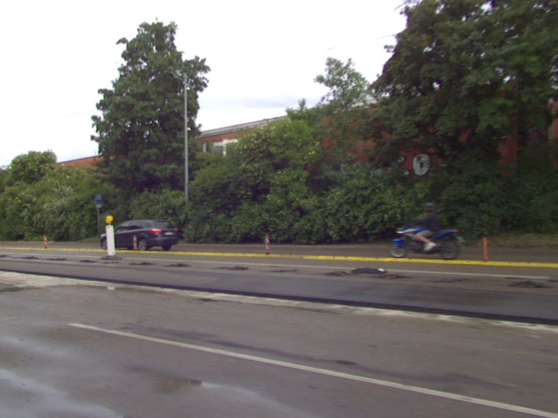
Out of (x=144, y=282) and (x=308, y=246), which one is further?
(x=308, y=246)

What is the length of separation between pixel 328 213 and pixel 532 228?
26.6 feet

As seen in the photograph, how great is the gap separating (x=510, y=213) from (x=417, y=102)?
5532mm

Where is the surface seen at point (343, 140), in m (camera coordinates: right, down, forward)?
(3.14, -3.33, 27.44)

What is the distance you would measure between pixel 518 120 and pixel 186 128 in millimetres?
19512

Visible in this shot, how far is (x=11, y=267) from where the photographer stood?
15.8m

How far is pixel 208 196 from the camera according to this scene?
95.6 ft

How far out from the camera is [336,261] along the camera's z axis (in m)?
16.7

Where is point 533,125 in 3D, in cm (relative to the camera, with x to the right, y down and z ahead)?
(964, -314, 2229)

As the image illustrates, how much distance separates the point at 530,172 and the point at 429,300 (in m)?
16.1

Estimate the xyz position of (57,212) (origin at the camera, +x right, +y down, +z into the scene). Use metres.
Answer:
(-16.35, 0.23, 36.74)

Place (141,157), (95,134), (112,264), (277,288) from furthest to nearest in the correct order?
(95,134) > (141,157) > (112,264) > (277,288)

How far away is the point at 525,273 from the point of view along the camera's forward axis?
12.7 m

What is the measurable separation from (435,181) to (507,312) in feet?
50.3

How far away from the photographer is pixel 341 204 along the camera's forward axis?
2486cm

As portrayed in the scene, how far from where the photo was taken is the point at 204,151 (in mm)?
38540

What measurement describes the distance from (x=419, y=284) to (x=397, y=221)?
1337 cm

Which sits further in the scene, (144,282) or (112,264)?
(112,264)

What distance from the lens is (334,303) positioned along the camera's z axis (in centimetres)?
934

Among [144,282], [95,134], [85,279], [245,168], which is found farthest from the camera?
[95,134]

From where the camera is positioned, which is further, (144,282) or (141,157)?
(141,157)

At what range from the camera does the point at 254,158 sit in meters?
27.6

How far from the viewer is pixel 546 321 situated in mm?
7772
